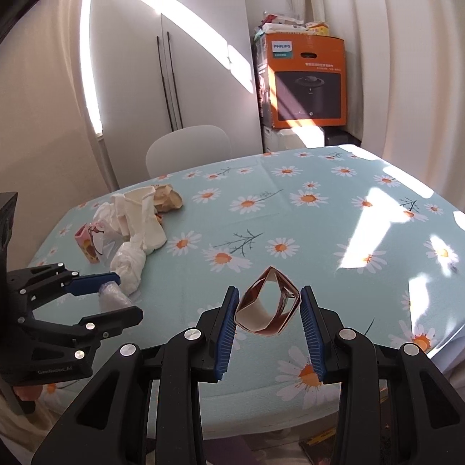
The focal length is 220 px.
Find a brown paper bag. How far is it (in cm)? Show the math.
Location: (251, 315)
Edges: (247, 290), (289, 319)
Size in the image = √((289 − 247)² + (319 − 290)²) = 51 px
Physical size ≈ 2.6 cm
Depth = focal length × physical size / size in the image = 220 × 2.6 / 51 = 11.2 cm
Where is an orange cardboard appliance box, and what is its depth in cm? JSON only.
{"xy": [301, 68], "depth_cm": 83.4}
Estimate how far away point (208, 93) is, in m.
1.029
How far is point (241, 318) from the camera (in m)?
0.103
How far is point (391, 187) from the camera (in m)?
0.390
